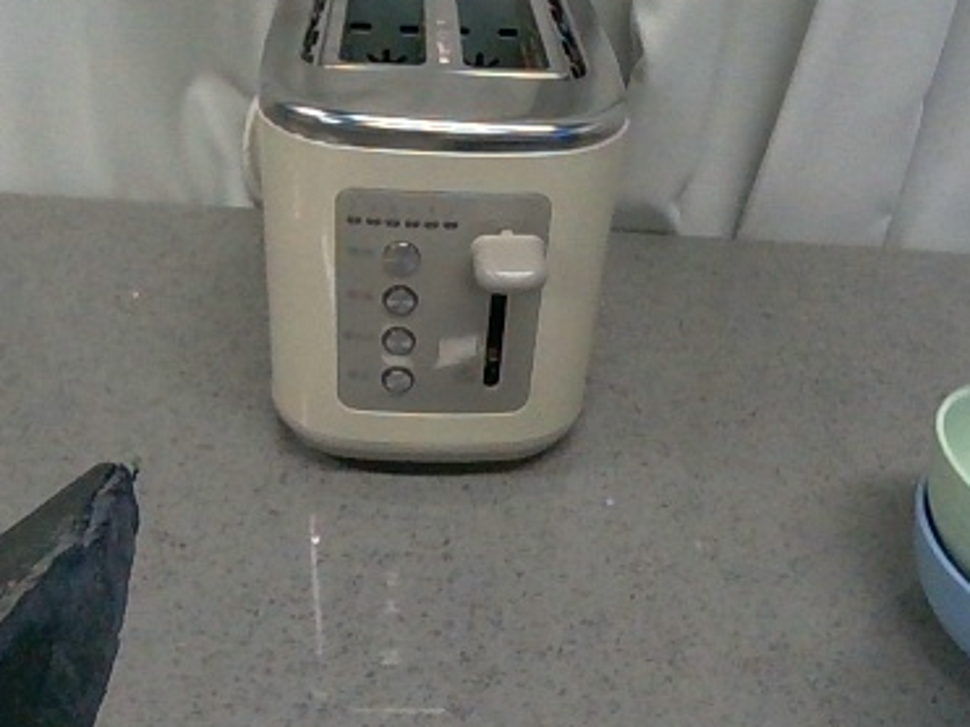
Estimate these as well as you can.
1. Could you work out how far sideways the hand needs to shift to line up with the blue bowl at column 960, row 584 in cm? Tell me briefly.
It's 17.5 cm right.
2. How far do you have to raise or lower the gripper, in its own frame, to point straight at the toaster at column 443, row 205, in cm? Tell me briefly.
Shift 10.0 cm down.
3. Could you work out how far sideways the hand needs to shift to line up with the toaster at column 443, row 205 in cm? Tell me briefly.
It's 1.7 cm left.
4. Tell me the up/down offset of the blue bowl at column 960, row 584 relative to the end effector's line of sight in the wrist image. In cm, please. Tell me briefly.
Shift 21.4 cm down to line up.
